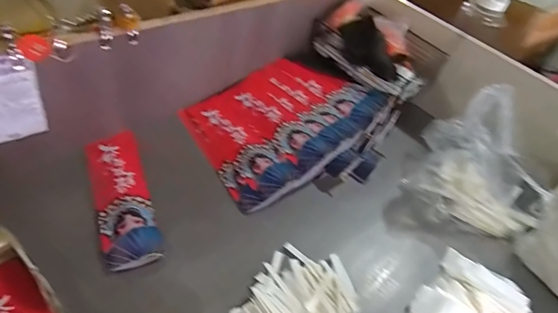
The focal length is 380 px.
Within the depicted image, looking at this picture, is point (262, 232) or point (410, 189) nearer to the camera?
point (262, 232)

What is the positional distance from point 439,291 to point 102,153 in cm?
56.8

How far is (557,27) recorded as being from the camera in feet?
3.091

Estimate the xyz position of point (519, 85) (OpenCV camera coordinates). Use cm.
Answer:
(48.1, -14.3, 76.6)

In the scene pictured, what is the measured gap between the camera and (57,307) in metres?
0.459

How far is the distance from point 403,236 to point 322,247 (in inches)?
5.98

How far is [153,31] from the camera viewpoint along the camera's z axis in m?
0.610

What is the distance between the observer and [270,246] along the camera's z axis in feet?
2.009

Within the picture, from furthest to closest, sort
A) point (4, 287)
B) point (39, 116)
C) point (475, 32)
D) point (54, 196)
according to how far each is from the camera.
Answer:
point (475, 32)
point (54, 196)
point (39, 116)
point (4, 287)

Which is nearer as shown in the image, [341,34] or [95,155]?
[95,155]

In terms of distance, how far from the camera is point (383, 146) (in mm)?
768

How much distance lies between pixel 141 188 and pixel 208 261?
0.171 metres

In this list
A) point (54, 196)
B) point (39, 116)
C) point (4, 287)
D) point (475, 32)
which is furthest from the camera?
point (475, 32)

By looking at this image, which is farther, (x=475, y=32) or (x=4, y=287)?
(x=475, y=32)

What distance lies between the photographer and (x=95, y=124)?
657 millimetres

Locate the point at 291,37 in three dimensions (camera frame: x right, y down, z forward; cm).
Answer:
(2.7, -26.1, 84.0)

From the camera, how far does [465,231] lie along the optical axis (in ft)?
2.299

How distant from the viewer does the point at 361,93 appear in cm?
80.5

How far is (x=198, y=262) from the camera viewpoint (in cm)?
57.6

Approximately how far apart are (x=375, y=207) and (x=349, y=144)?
4.99 inches

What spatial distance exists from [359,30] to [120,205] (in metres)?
0.592

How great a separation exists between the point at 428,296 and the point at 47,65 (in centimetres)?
58.2

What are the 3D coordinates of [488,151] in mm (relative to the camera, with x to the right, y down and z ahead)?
(360, -8, 656)
